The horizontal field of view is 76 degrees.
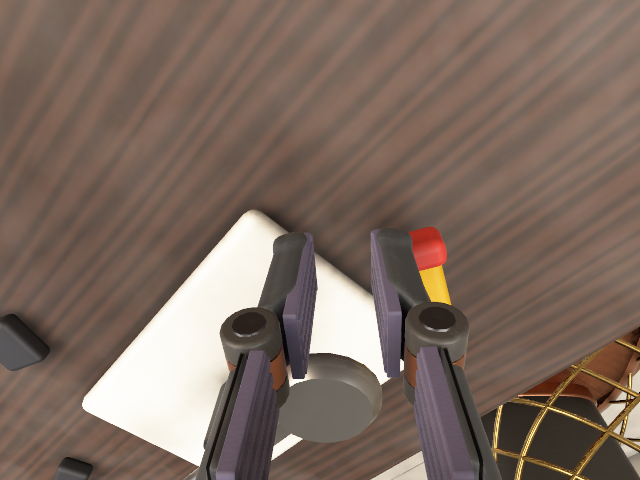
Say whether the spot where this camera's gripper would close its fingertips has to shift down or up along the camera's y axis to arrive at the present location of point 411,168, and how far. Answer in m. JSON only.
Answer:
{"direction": "up", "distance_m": 0.045}

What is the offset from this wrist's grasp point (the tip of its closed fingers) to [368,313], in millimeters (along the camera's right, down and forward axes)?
(16, 21, 65)

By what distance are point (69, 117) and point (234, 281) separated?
3.83 inches

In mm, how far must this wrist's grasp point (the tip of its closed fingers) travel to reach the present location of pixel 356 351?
90

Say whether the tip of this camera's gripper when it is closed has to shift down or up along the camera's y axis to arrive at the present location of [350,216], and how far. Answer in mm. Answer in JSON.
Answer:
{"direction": "up", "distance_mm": 25}

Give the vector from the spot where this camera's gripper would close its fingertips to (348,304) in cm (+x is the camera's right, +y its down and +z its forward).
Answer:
(0.6, 1.6, 6.3)

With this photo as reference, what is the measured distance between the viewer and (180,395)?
0.238m

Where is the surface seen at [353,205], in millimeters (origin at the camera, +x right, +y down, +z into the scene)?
(15, -15, 185)

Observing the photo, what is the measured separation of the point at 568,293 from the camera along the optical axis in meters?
0.204

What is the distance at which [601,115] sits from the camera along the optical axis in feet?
0.526

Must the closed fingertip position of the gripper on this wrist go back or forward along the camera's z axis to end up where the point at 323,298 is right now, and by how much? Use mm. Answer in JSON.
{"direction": "forward", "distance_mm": 62}

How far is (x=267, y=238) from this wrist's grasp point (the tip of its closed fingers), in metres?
0.058

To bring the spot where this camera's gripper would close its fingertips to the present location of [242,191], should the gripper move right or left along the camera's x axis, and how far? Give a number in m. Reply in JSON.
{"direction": "left", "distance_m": 0.042}

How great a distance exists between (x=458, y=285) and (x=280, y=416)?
0.107 meters

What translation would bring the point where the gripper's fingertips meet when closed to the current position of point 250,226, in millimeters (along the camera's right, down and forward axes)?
(-38, -20, 44)

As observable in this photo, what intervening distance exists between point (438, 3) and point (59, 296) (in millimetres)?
225

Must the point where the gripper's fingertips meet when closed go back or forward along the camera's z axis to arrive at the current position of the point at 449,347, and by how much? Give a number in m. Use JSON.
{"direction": "back", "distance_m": 0.042}

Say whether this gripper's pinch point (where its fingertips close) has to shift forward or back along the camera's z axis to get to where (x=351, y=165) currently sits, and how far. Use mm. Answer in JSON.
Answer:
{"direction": "forward", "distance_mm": 40}

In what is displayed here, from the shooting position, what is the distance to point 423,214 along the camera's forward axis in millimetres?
185

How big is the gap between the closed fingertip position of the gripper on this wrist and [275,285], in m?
0.027
